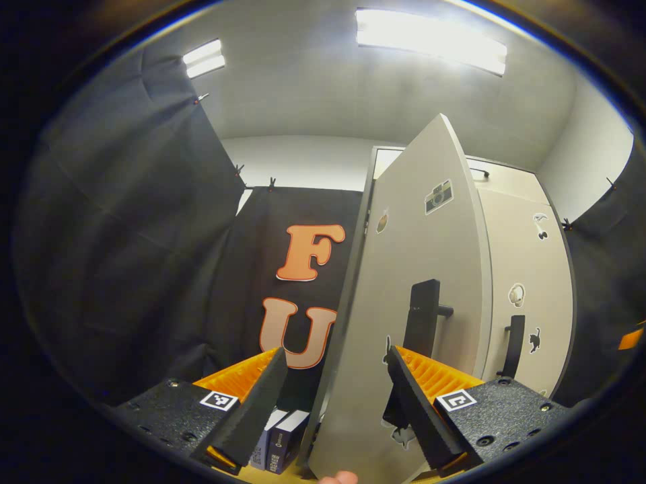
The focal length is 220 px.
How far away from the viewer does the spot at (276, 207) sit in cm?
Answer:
It's 110.5 cm away.
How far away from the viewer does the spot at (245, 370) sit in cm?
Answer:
It's 9.8 cm away.
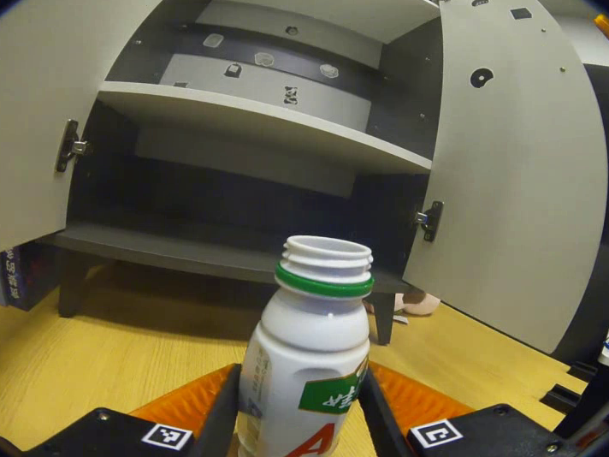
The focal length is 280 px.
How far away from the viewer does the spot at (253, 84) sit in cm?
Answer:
It's 51.2 cm away.
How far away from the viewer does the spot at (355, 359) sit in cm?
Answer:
It's 9.0 cm away.
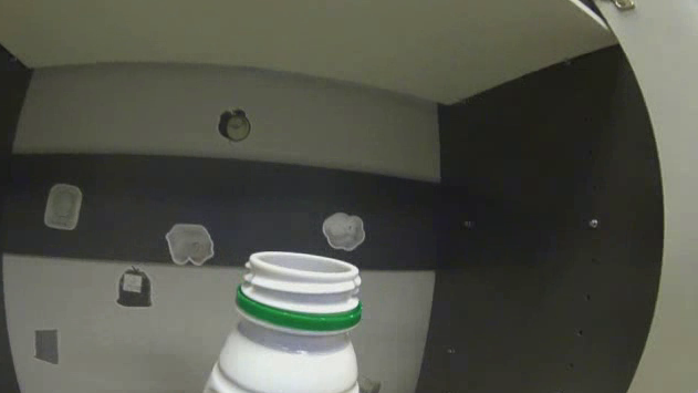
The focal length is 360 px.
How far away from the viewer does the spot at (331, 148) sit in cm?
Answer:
It's 37.0 cm away.
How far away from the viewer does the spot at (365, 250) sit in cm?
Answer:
It's 37.3 cm away.
